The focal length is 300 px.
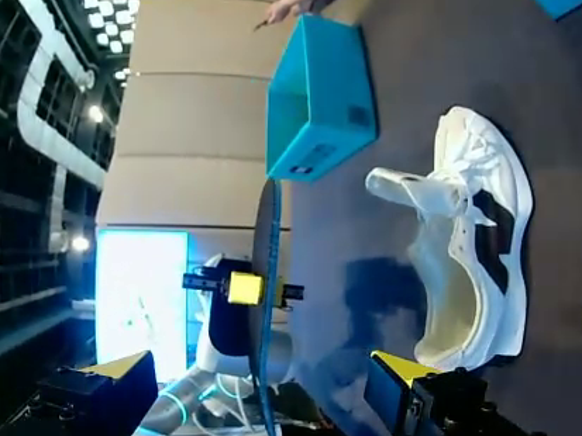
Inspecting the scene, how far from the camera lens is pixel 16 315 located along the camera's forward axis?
3.520 m

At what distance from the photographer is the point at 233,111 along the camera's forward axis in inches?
94.74

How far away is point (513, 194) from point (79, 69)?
7.164 m

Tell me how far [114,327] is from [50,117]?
514.5 centimetres

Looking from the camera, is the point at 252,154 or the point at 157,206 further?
the point at 252,154

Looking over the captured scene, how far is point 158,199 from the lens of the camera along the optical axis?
6.680 ft

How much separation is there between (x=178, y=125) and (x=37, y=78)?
13.470 feet

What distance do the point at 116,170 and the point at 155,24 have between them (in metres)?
1.421

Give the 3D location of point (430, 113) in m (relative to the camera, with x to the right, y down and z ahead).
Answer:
(0.214, -0.163, 0.400)

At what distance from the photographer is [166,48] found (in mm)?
2196

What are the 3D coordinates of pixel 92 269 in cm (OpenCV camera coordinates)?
(-444.5, 106.9, 552.3)

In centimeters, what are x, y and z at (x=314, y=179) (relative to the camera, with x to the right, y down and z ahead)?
(7.0, -11.2, 85.2)

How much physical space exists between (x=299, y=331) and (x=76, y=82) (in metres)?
6.823

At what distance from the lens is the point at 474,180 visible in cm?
25.2

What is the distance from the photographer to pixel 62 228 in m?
5.090

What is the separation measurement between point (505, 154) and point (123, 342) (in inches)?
83.27

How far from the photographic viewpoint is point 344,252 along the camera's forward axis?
0.669m

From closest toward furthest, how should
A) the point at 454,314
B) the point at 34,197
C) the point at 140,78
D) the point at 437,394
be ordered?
the point at 437,394 → the point at 454,314 → the point at 140,78 → the point at 34,197

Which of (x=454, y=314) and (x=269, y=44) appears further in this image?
(x=269, y=44)

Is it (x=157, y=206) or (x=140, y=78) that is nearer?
(x=157, y=206)

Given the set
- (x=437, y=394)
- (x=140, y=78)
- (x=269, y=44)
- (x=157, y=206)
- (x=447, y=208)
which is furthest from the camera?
(x=269, y=44)

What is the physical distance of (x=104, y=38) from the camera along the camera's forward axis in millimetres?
4379

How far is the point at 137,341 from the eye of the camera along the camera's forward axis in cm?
166.3
